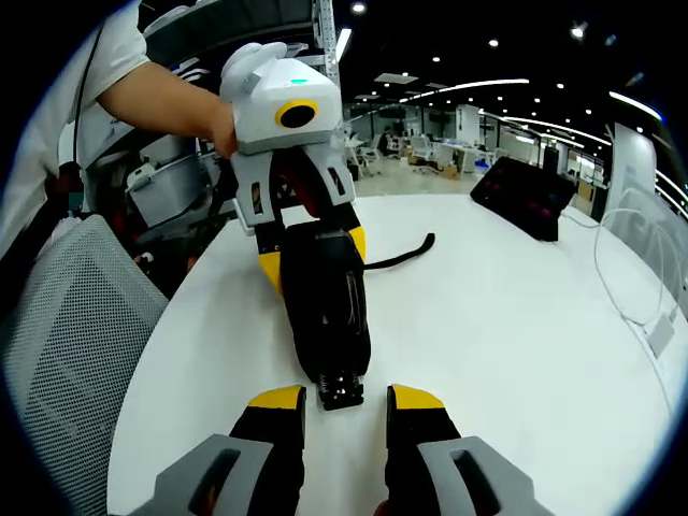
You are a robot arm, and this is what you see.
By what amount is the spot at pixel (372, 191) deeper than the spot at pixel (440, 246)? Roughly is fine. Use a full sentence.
The depth of the spot at pixel (372, 191) exceeds that of the spot at pixel (440, 246) by 2586 millimeters.
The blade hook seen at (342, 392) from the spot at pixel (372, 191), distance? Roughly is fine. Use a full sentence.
The direct distance between the blade hook seen at (342, 392) and the spot at pixel (372, 191) works out to 2981 millimeters.
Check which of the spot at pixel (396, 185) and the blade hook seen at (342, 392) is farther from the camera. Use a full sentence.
Between the spot at pixel (396, 185) and the blade hook seen at (342, 392), the greater distance from the camera belongs to the spot at pixel (396, 185).
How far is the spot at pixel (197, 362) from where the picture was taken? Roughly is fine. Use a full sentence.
The camera is separated from the spot at pixel (197, 362) by 151 millimeters.
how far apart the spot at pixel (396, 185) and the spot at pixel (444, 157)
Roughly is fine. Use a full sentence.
A string stretched from the spot at pixel (396, 185) to the spot at pixel (444, 157) would measure 1494 millimeters.
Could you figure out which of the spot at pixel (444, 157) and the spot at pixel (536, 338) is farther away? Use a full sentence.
Between the spot at pixel (536, 338) and the spot at pixel (444, 157), the one that lies farther from the camera is the spot at pixel (444, 157).
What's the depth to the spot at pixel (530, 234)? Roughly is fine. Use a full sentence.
The camera sees the spot at pixel (530, 234) at a depth of 292 millimeters.
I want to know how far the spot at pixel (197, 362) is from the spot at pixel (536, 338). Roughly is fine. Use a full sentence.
Between the spot at pixel (197, 362) and the spot at pixel (536, 338), the distance is 293 millimeters.
